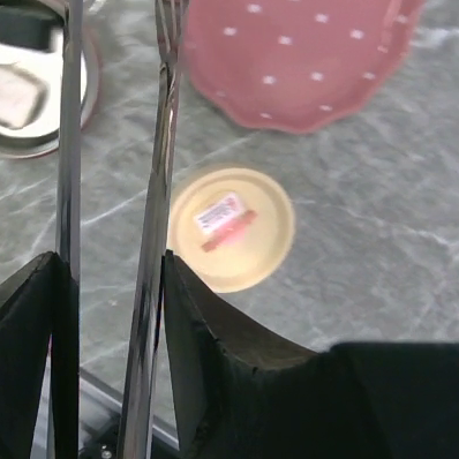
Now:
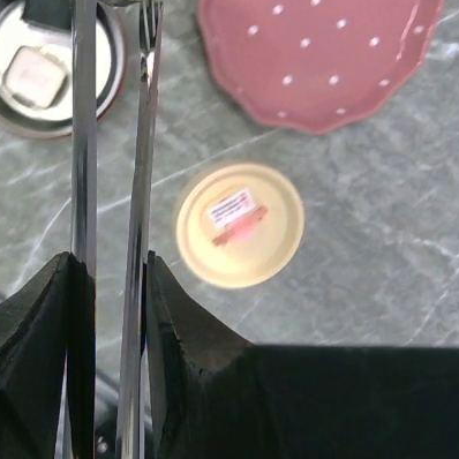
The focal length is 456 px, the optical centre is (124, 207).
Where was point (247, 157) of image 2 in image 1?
[233, 160]
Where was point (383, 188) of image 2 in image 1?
[375, 181]
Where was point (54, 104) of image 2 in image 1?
[31, 121]
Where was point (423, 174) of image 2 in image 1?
[416, 165]
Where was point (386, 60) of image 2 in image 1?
[370, 53]
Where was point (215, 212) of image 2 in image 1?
[202, 219]
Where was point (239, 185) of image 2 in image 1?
[225, 190]
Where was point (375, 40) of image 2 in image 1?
[357, 33]
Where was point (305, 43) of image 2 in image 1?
[284, 41]
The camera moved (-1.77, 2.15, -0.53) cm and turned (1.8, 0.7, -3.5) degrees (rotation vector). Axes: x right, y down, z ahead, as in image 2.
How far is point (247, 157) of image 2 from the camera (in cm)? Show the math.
In image 1: (233, 160)
Lens distortion: small
With the camera's turn undone = (233, 160) rotated by (-1.8, -0.7, 3.5) degrees = (229, 181)
Parallax in y = 181 - 157 = 24 px
Pixels from centre = 181 - 207 = -26 px
Depth = (focal length * move down - pixels from centre * move ahead) / parallax = (456 * 2.15 - (-26) * (-0.53)) / 24 = (980.4 - 13.78) / 24 = 966.62 / 24 = 40.3 cm
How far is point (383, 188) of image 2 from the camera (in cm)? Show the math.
In image 1: (375, 181)
Lens distortion: small
With the camera's turn undone = (375, 181) rotated by (-1.8, -0.7, 3.5) degrees = (368, 211)
Parallax in y = 211 - 188 = 23 px
Pixels from centre = 211 - 207 = 4 px
Depth = (focal length * move down - pixels from centre * move ahead) / parallax = (456 * 2.15 - 4 * (-0.53)) / 23 = (980.4 - (-2.12)) / 23 = 982.52 / 23 = 42.7 cm
